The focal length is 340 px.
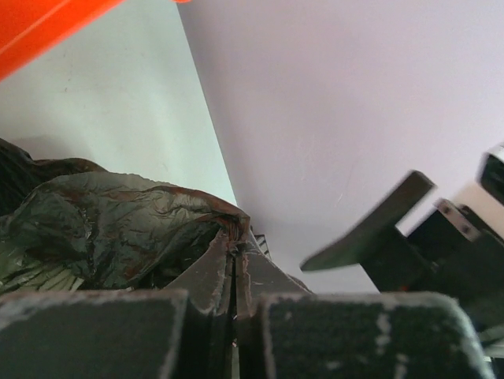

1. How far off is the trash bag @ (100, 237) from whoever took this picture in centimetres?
19.9
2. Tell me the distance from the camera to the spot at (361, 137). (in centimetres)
76.1
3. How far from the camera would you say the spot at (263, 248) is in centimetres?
95.0
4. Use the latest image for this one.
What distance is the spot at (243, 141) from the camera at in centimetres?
90.1
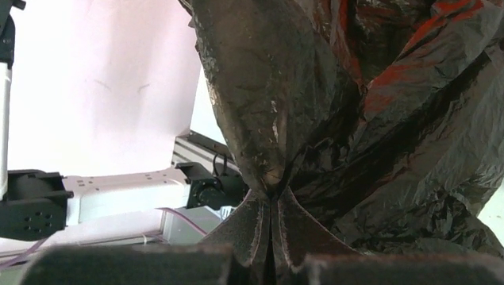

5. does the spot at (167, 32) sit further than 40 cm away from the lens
yes
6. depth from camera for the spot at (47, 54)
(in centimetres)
73.4
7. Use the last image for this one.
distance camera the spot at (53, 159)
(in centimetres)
79.4
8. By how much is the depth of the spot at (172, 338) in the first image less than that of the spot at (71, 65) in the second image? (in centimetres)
73.5
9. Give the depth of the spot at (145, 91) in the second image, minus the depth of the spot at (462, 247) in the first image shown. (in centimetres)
62.7
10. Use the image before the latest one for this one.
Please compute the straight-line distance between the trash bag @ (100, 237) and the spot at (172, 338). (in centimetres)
18.8
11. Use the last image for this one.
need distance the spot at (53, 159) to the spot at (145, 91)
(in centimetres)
25.8
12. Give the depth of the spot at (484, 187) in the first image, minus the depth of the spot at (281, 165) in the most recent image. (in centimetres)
12.7
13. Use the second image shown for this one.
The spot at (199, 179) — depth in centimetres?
62.5
